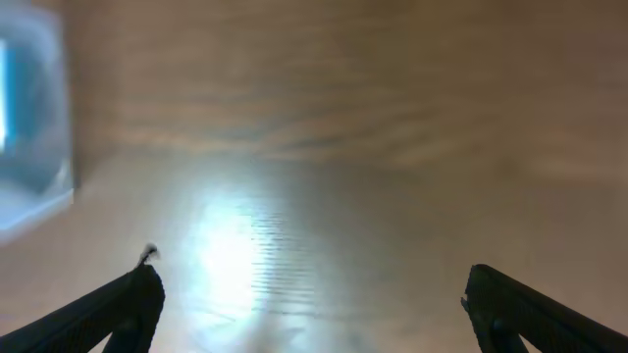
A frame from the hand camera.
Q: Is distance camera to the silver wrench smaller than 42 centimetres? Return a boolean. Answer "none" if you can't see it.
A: none
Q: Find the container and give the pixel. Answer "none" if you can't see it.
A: column 28, row 127
